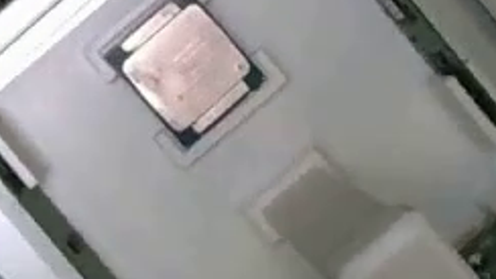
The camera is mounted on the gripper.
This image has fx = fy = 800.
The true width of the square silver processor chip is 4 centimeters.
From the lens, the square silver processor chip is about 33 centimeters away.
